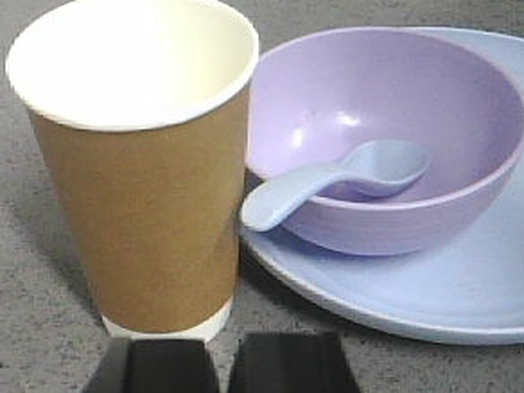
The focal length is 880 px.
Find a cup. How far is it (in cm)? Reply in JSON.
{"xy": [130, 79], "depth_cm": 35.2}
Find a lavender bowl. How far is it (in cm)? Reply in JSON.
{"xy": [341, 88], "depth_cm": 45.0}
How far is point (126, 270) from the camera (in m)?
0.335
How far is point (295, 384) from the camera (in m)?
0.103
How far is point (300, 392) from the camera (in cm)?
10.2
